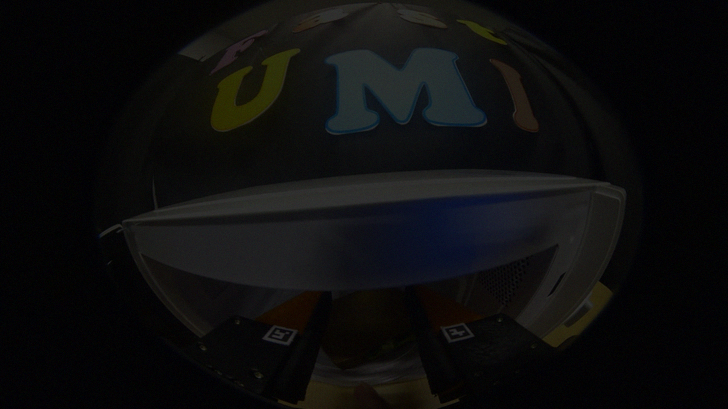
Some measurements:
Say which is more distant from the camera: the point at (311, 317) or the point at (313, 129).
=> the point at (313, 129)
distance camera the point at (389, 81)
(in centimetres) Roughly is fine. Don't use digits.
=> thirty centimetres
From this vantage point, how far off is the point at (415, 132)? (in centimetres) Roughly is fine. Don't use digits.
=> thirty-three centimetres
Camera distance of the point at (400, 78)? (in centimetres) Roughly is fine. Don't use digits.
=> thirty centimetres
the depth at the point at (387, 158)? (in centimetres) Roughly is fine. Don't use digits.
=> thirty-five centimetres
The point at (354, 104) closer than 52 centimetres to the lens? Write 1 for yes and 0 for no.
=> 1
